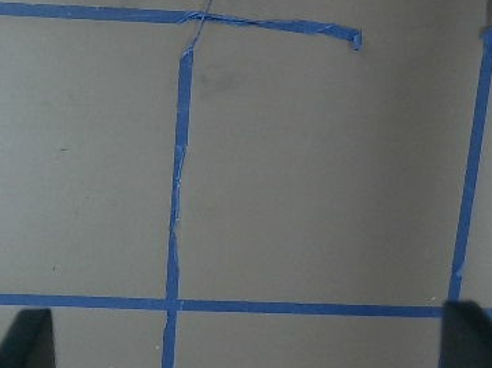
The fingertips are 34.1 cm off the table.
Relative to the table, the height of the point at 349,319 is 0.0 cm.
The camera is 48.8 cm above the table.
